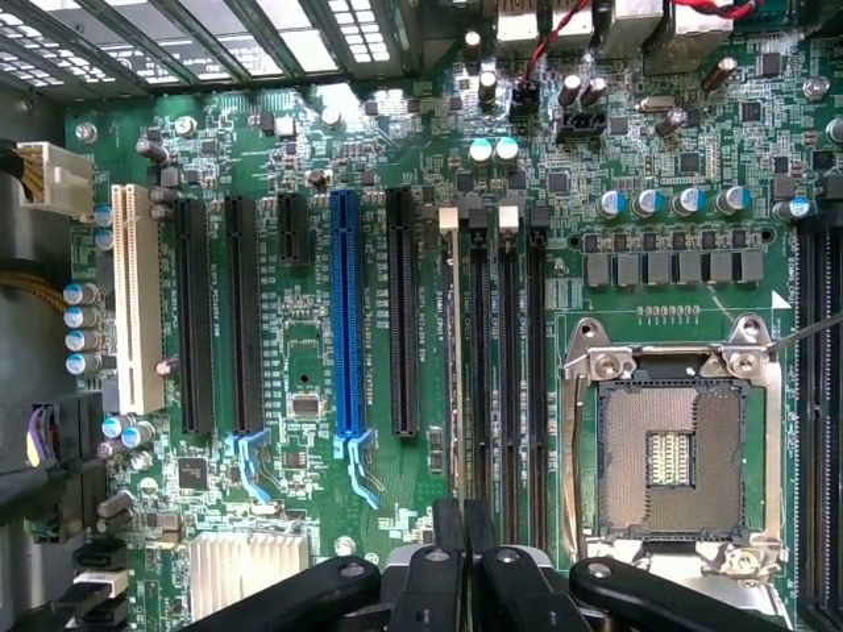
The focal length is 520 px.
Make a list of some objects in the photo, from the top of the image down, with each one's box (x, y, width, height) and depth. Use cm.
1. cylindrical capacitor: [701, 57, 37, 36]; 16.9 cm
2. cylindrical capacitor: [478, 71, 20, 33]; 17.8 cm
3. cylindrical capacitor: [558, 75, 24, 33]; 17.5 cm
4. cylindrical capacitor: [581, 78, 26, 29]; 17.4 cm
5. cylindrical capacitor: [655, 108, 33, 29]; 17.3 cm
6. cylindrical capacitor: [136, 138, 33, 27]; 19.8 cm
7. white expansion slot: [112, 184, 53, 231]; 19.0 cm
8. cylindrical capacitor: [714, 186, 37, 29]; 17.5 cm
9. black expansion slot: [386, 187, 33, 251]; 18.7 cm
10. cylindrical capacitor: [670, 187, 35, 30]; 17.6 cm
11. cylindrical capacitor: [632, 190, 32, 29]; 17.8 cm
12. cylindrical capacitor: [597, 191, 29, 29]; 18.0 cm
13. black expansion slot: [224, 196, 39, 237]; 19.2 cm
14. cylindrical capacitor: [772, 198, 38, 25]; 17.5 cm
15. black expansion slot: [174, 199, 39, 235]; 19.6 cm
16. cylindrical capacitor: [63, 307, 37, 22]; 20.0 cm
17. cylindrical capacitor: [65, 329, 36, 23]; 20.0 cm
18. cylindrical capacitor: [66, 353, 37, 22]; 20.0 cm
19. cylindrical capacitor: [121, 421, 33, 28]; 20.1 cm
20. cylindrical capacitor: [96, 490, 37, 29]; 20.6 cm

